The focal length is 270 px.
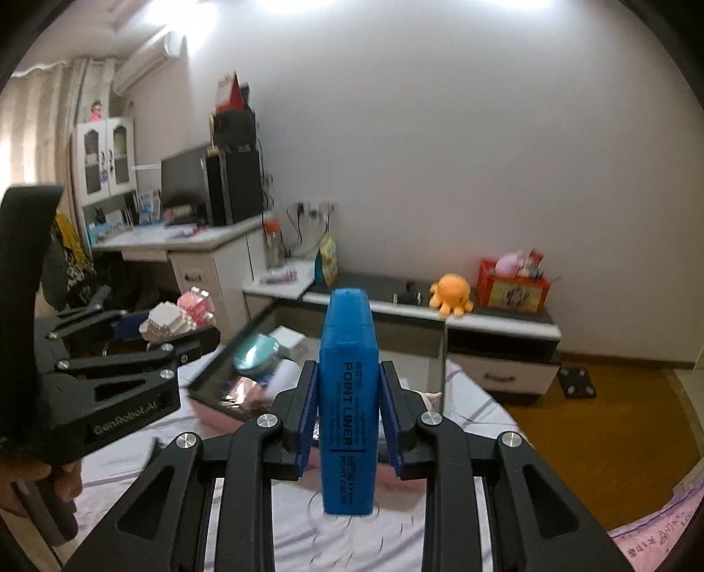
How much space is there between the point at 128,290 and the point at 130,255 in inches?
14.63

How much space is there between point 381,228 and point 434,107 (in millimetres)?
661

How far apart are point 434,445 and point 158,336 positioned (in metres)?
0.166

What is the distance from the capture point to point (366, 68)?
92.9 centimetres

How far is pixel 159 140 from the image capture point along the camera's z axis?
139.4 cm

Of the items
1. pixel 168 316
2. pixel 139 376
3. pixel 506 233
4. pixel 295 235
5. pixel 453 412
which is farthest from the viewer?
pixel 295 235

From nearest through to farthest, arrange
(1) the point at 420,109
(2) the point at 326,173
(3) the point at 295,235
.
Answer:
(1) the point at 420,109 → (2) the point at 326,173 → (3) the point at 295,235

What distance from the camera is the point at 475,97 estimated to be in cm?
85.9

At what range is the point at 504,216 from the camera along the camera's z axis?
1.077 m

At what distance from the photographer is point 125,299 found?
1354 mm

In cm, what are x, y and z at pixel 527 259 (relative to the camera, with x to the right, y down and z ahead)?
(86.6, -19.8, 107.5)

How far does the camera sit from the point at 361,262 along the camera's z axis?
55.40 inches

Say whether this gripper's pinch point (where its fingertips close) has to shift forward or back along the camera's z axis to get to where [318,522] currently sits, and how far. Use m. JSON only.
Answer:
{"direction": "forward", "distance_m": 0.054}

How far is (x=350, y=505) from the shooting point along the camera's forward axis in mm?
92

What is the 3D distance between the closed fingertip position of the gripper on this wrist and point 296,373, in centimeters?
18.3

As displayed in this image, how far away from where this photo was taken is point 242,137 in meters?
1.067

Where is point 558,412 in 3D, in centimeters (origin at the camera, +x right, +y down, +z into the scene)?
(104.8, 54.9, 95.1)

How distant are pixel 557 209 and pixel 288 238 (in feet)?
4.689

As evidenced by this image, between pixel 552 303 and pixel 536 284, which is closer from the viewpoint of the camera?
pixel 536 284

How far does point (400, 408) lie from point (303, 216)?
4.560 feet

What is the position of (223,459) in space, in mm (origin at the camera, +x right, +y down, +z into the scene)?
(-35, 45, 62)

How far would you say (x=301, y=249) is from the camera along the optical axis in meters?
1.454

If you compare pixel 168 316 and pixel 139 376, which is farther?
pixel 168 316

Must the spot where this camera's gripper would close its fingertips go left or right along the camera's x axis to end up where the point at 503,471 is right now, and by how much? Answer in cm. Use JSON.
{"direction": "right", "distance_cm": 4.0}

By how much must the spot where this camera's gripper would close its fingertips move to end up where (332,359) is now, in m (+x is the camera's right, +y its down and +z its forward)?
(-0.006, -0.014, -0.026)

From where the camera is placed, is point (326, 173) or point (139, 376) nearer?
point (139, 376)

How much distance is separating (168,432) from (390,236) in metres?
1.228
